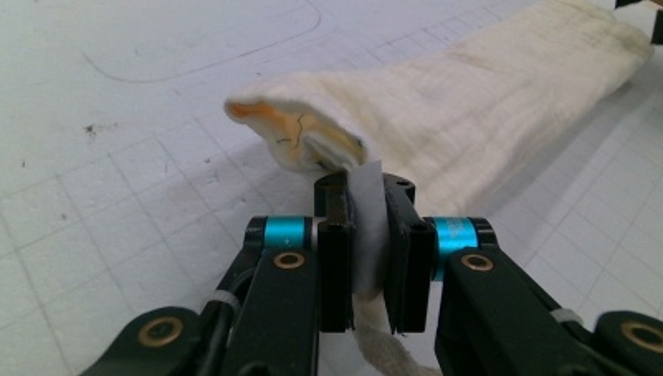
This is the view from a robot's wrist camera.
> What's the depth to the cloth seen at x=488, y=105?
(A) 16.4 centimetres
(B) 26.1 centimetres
A
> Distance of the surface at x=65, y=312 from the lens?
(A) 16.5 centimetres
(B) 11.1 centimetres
B
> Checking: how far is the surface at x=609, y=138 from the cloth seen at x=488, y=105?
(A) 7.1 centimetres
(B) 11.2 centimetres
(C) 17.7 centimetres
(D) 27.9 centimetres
B
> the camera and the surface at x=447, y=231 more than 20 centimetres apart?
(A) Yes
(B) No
B
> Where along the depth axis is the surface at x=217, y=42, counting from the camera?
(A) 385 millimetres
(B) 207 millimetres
B
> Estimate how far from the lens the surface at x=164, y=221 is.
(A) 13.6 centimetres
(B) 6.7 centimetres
A
